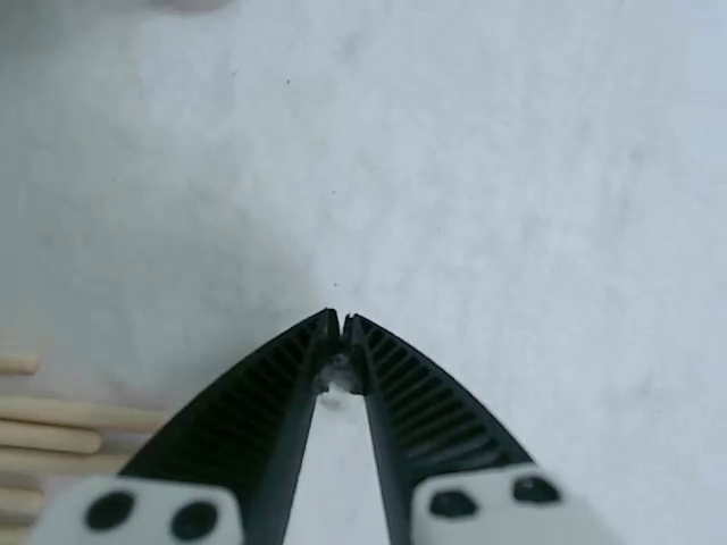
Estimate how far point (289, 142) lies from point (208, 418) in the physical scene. 4.4 inches.
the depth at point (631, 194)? 8.0 inches.
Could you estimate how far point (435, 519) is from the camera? 3.1 inches.
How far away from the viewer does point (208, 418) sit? 3.9 inches.
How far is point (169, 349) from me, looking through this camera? 6.8 inches.
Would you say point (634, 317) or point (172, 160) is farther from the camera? Point (634, 317).
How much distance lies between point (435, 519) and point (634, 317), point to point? 6.2 inches.
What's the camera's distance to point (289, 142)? 7.2 inches.
